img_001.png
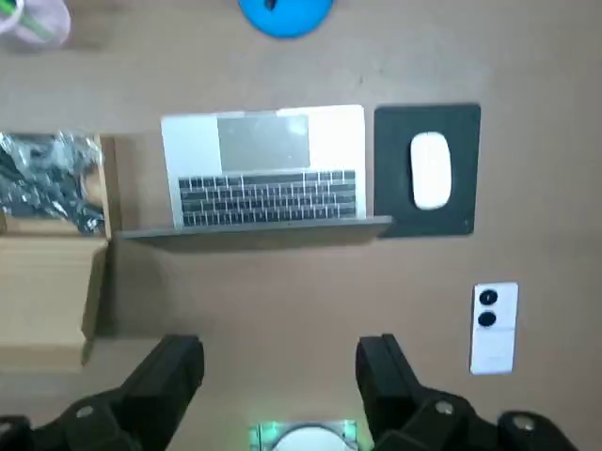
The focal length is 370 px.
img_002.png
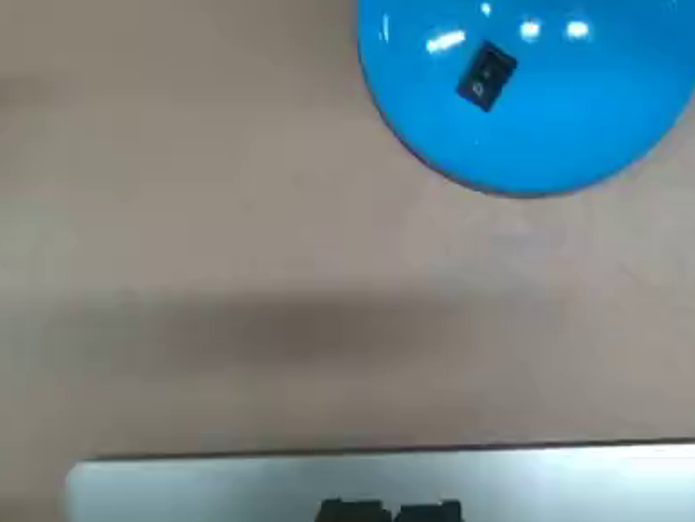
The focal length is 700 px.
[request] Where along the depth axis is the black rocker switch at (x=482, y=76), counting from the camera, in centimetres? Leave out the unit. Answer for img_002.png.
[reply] 25.4
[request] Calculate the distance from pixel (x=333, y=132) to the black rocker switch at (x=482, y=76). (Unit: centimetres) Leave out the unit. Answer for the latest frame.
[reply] 6.9
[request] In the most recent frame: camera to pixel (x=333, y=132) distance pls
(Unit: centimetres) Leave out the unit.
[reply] 29.5
